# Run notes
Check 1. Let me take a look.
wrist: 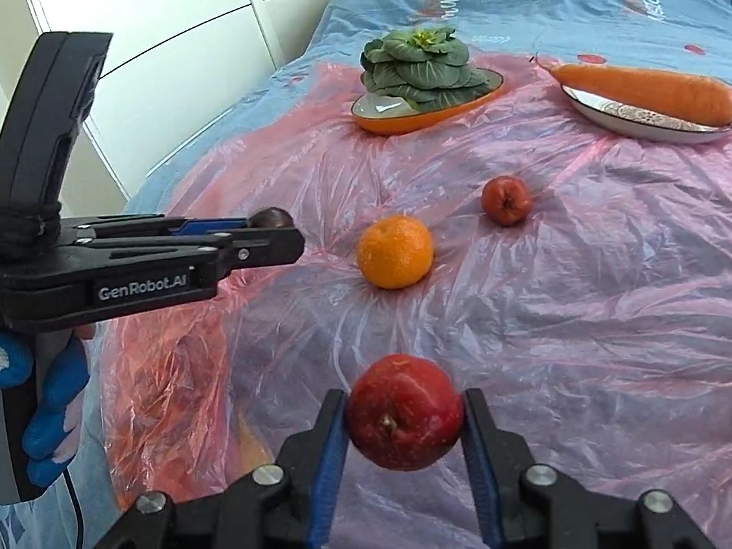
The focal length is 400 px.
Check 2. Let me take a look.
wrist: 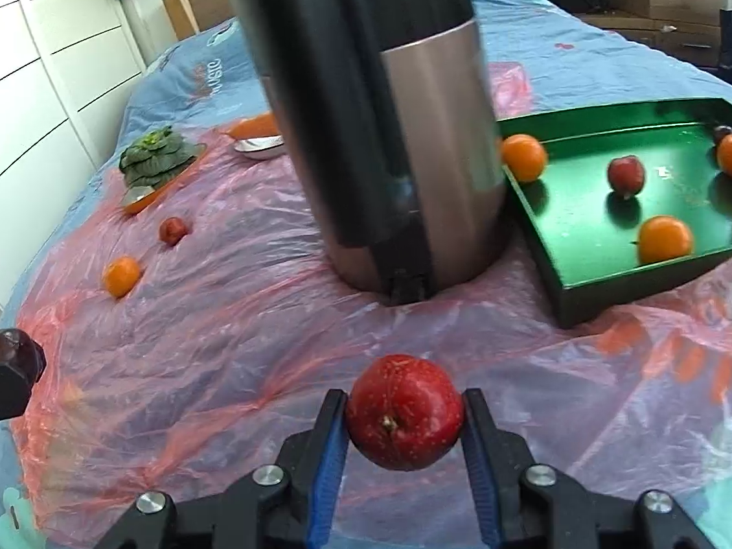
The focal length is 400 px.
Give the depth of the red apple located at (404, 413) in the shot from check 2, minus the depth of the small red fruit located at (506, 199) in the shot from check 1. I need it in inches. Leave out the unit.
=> -5
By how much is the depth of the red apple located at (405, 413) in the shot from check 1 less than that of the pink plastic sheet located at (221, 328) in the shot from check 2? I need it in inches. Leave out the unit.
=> 7
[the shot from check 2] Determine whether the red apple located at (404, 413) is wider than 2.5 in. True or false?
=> False
